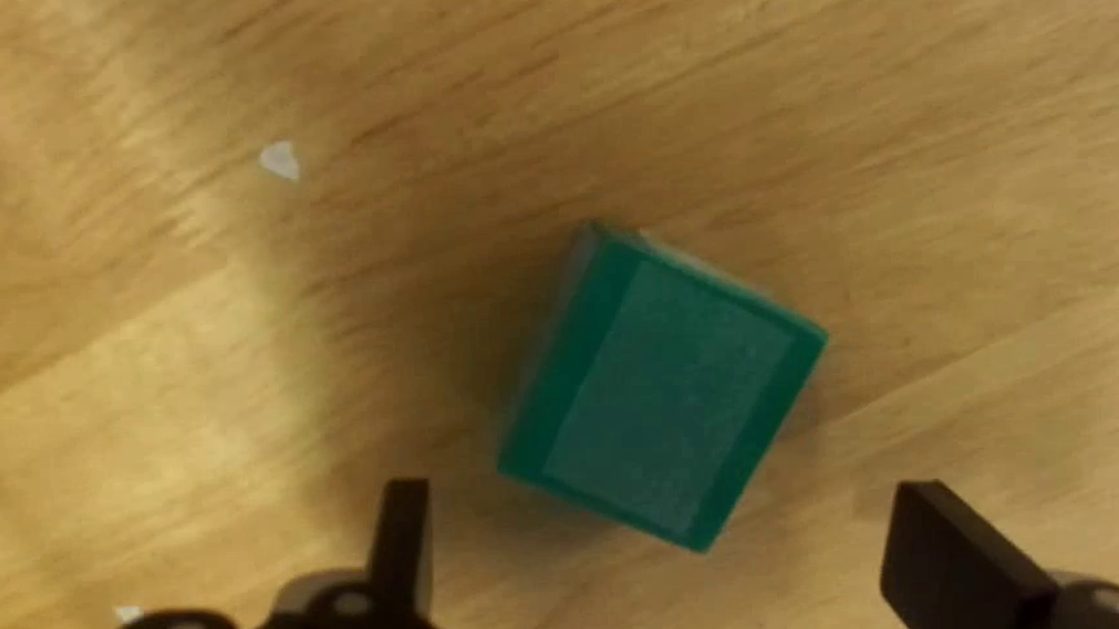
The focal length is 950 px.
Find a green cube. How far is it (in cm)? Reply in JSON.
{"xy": [665, 396], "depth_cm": 14.2}
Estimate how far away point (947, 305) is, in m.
0.168
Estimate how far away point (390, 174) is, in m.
0.160
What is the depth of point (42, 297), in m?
0.167
